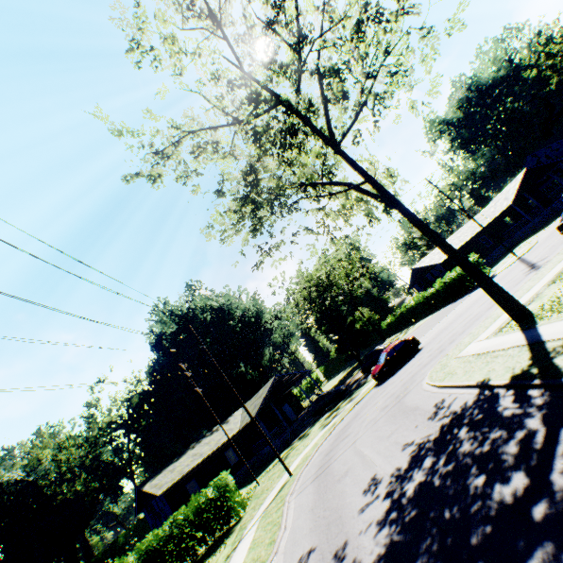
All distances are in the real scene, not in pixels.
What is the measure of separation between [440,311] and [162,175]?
34.6 m

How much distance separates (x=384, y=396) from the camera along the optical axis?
63.0 ft

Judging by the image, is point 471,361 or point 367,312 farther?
point 367,312

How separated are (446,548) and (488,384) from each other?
19.5ft

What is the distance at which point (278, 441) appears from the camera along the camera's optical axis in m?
32.5

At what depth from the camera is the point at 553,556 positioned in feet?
13.3

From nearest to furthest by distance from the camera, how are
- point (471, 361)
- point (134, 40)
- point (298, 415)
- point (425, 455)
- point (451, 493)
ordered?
1. point (451, 493)
2. point (425, 455)
3. point (134, 40)
4. point (471, 361)
5. point (298, 415)

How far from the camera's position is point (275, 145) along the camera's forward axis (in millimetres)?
14909

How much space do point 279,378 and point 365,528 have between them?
1201 inches

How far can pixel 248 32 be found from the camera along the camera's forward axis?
1256cm

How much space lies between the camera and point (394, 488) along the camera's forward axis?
337 inches

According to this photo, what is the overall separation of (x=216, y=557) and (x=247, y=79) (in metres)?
23.2

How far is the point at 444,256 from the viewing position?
41928 millimetres

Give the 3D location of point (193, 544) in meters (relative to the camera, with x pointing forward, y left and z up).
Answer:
(17.78, 5.26, -15.69)

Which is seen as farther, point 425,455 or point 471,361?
point 471,361

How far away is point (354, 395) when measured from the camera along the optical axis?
27748mm

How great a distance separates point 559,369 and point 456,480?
3.88m

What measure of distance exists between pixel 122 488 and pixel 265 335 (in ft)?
137

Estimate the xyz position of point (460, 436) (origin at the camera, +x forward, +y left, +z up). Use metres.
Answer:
(8.46, -5.06, -4.40)

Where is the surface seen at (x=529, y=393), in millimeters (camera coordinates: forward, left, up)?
(7905, -6540, -2958)

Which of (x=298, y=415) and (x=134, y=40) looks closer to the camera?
(x=134, y=40)

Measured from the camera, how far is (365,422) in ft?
56.1

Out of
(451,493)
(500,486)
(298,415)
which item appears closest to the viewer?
(500,486)
